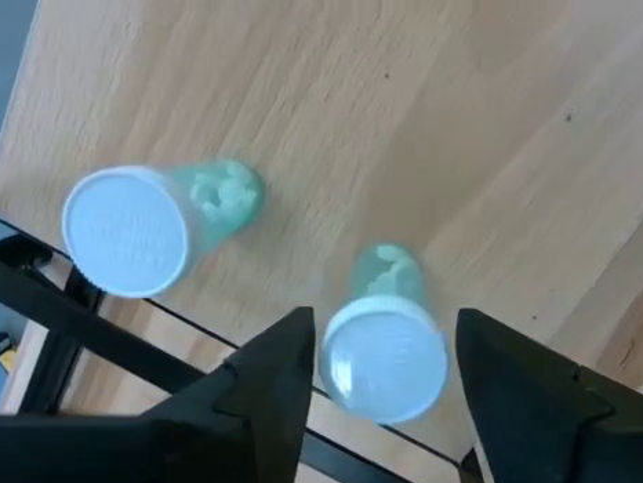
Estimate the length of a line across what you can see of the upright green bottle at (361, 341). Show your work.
True size: about 2.5 cm
Edges: (320, 355), (434, 319)
Size in the image = sqrt((434 - 320)^2 + (355 - 319)^2) = 120 px
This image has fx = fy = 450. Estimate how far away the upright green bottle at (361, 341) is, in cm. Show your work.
Depth = focal length * true size / size in the image = 450 * 2.5 / 120 = 9.4 cm
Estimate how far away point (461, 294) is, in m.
0.146
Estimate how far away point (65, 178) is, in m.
0.149
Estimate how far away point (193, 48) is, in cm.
13.4
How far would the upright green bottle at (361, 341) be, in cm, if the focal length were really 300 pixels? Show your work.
Depth = focal length * true size / size in the image = 300 * 2.5 / 120 = 6.2 cm
